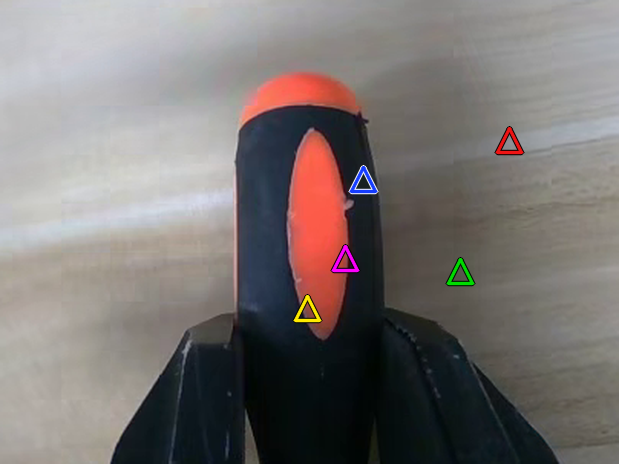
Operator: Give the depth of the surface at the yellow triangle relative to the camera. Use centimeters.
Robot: 8.8
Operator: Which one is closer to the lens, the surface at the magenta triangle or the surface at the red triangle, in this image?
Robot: surface at the magenta triangle
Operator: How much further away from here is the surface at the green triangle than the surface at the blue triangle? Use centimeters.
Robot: 2.4
